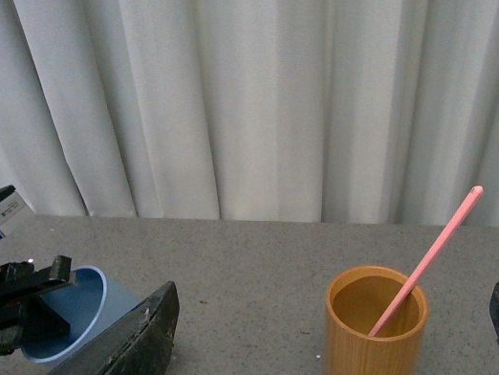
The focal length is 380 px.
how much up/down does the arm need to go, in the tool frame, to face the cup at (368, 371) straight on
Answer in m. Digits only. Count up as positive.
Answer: -0.191
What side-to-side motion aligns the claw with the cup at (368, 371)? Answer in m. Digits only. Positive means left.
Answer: -0.049
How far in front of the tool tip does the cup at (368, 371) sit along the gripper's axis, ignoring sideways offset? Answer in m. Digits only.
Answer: 0.117
